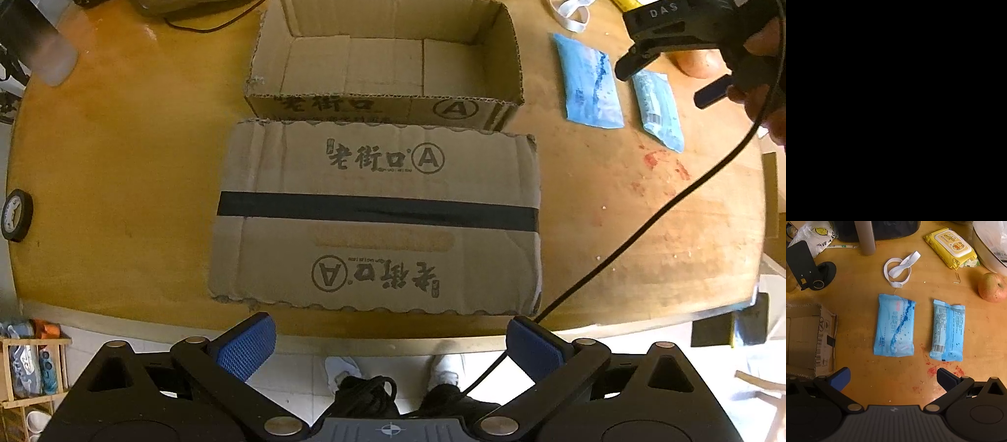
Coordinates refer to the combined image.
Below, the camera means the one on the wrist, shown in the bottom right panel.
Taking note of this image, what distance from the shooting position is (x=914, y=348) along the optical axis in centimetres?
26.4

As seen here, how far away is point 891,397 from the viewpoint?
25.1 centimetres

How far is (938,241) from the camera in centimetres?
26.9

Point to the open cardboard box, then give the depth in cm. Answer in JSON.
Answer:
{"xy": [795, 335], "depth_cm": 26.6}

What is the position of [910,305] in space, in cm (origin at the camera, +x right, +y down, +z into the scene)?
(2.7, -5.3, 25.9)

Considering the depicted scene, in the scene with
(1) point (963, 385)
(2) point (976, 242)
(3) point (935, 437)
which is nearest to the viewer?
(3) point (935, 437)

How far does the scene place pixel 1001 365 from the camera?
0.255 m

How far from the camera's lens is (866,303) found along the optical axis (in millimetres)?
279

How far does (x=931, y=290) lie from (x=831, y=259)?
28.3 centimetres

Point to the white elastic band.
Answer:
(899, 268)

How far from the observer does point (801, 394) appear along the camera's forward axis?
5.3 cm

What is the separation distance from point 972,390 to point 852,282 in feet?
1.008

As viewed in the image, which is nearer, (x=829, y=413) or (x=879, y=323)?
(x=829, y=413)

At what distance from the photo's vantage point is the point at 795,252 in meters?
0.172

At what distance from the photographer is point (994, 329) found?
26.8cm

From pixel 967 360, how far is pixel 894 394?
17.5 centimetres

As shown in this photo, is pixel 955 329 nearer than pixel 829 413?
No

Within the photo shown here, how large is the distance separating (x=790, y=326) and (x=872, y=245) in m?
0.287

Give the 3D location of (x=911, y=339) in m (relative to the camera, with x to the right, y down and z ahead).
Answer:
(0.029, 0.016, 0.252)
